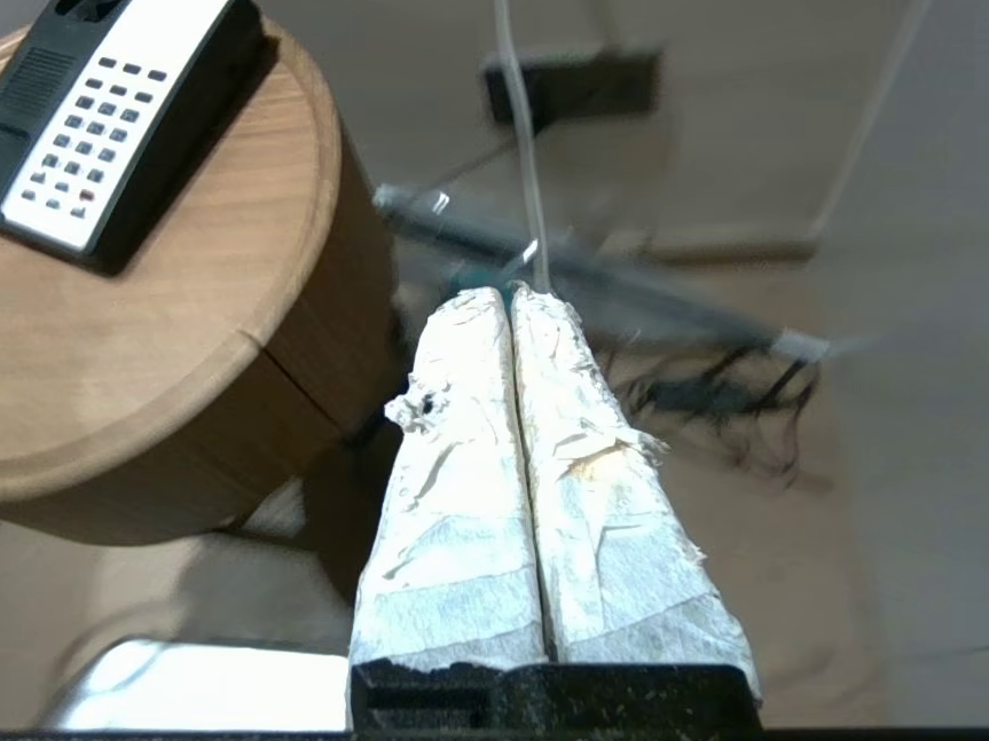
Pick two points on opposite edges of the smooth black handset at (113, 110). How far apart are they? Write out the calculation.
Physical size ≈ 13.3 cm
Endpoints: (20, 48), (196, 165)
Size in pixels = √((196 − 20)² + (165 − 48)²) = 211 px
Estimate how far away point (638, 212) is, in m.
0.906
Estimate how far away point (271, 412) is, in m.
0.438
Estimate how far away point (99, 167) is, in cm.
41.5
